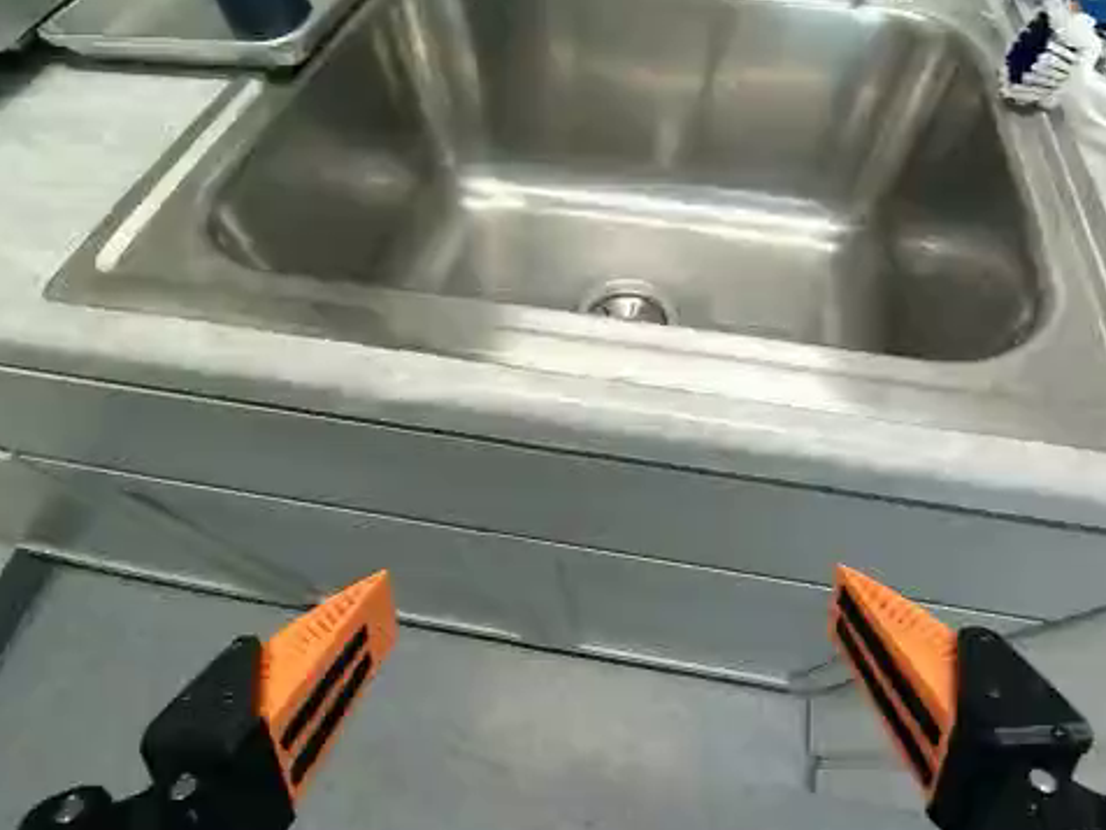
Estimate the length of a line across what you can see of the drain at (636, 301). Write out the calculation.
Real size ≈ 7.9 cm
Endpoints: (592, 297), (668, 305)
Apparent size = √((668 − 592)² + (305 − 297)²) = 76 px
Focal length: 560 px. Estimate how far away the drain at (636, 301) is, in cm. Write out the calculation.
Distance from the camera = focal length × real size ÷ apparent size = 560 × 7.9 ÷ 76 = 58.2 cm
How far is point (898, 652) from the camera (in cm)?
13.6
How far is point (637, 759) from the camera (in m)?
0.920
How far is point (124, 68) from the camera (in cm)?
43.6
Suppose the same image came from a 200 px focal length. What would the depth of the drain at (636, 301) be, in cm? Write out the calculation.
Distance from the camera = focal length × real size ÷ apparent size = 200 × 7.9 ÷ 76 = 20.8 cm
